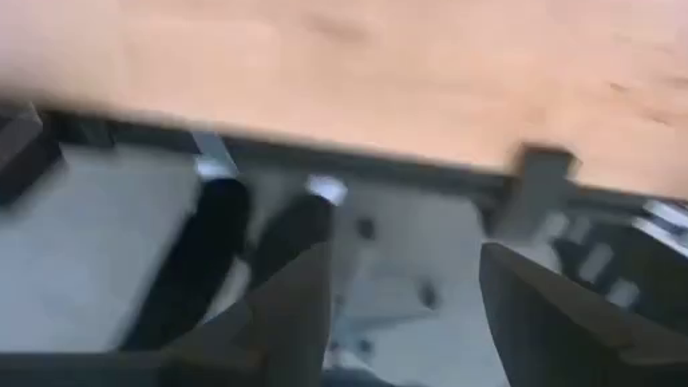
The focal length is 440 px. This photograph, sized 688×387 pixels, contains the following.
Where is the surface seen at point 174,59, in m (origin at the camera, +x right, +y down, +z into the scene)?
(-0.073, -0.058, 0.190)

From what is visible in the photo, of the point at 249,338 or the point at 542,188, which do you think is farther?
the point at 542,188

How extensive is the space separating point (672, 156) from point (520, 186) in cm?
7.6

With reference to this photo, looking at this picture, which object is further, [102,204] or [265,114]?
[102,204]

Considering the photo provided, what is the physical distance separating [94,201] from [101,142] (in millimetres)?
1342

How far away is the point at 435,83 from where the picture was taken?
19.0 cm

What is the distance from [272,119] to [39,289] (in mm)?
1871

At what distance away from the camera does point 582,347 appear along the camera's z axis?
62mm

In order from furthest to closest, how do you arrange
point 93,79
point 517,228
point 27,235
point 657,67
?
point 27,235 > point 517,228 > point 93,79 > point 657,67

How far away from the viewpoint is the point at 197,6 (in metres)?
0.175

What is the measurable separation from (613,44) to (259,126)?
159 millimetres

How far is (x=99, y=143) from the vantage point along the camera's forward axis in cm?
21.4

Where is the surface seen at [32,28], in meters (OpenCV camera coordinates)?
(-0.129, -0.069, 0.185)

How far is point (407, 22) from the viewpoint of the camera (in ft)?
0.570

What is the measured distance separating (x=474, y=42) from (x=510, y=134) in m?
0.052

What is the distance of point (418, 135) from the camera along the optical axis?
20.9cm

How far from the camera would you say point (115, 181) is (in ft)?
4.361

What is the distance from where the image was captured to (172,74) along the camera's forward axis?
0.638 ft

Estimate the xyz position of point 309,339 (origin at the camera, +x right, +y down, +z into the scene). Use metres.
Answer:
(-0.006, 0.027, 0.080)

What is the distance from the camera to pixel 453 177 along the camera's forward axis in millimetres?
222

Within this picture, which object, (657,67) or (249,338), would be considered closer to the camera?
(249,338)

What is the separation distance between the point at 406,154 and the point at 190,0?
11.6 centimetres

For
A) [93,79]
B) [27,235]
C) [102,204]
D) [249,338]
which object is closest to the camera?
[249,338]
